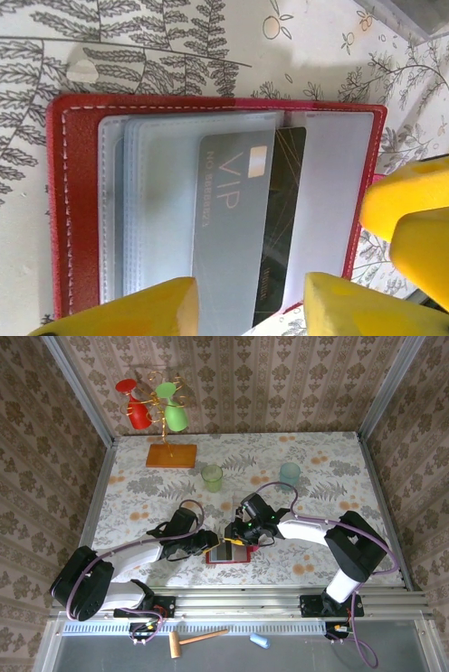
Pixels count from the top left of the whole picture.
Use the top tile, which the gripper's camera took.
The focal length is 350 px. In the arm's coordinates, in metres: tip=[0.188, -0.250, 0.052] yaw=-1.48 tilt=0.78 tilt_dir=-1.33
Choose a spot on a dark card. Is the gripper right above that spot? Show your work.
Dark card: at (280, 208)
Going straight down, the gripper lands at: (190, 251)
Error right in the image ≈ 0.044 m
Error up in the image ≈ -0.001 m
Image right, in the arm's axes = (cos(yaw), sin(yaw)) = (cos(-1.48), sin(-1.48)) = (0.091, -0.996)
Image up, in the arm's axes = (-sin(yaw), cos(yaw)) = (0.996, 0.091)
Move = error right × image right + error up × image up = 0.044 × (0.091, -0.996) + (-0.001) × (0.996, 0.091) = (0.003, -0.044) m
New position = tip + move = (0.188, -0.250) + (0.003, -0.044) = (0.191, -0.294) m
Distance to move = √(0.003² + (-0.044)²) = 0.044 m
Lined up (within 0.02 m)? 0.044 ≥ 0.02, so no
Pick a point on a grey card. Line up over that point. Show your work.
Grey card: at (228, 217)
Going straight down, the gripper lands at: (190, 251)
Error right in the image ≈ 0.017 m
Error up in the image ≈ 0.007 m
Image right, in the arm's axes = (cos(yaw), sin(yaw)) = (cos(-1.48), sin(-1.48)) = (0.091, -0.996)
Image up, in the arm's axes = (-sin(yaw), cos(yaw)) = (0.996, 0.091)
Move = error right × image right + error up × image up = 0.017 × (0.091, -0.996) + 0.007 × (0.996, 0.091) = (0.009, -0.016) m
New position = tip + move = (0.188, -0.250) + (0.009, -0.016) = (0.197, -0.266) m
Distance to move = √(0.009² + (-0.016)²) = 0.018 m
Lined up before the move (within 0.02 m)? 0.018 < 0.02, so yes
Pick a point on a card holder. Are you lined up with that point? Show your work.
Card holder: at (78, 217)
Going straight down, the gripper lands at: (190, 251)
Error right in the image ≈ -0.028 m
Error up in the image ≈ 0.021 m
Image right, in the arm's axes = (cos(yaw), sin(yaw)) = (cos(-1.48), sin(-1.48)) = (0.091, -0.996)
Image up, in the arm's axes = (-sin(yaw), cos(yaw)) = (0.996, 0.091)
Move = error right × image right + error up × image up = -0.028 × (0.091, -0.996) + 0.021 × (0.996, 0.091) = (0.018, 0.030) m
New position = tip + move = (0.188, -0.250) + (0.018, 0.030) = (0.206, -0.220) m
Distance to move = √(0.018² + 0.030²) = 0.035 m
Lined up (within 0.02 m)? 0.035 ≥ 0.02, so no
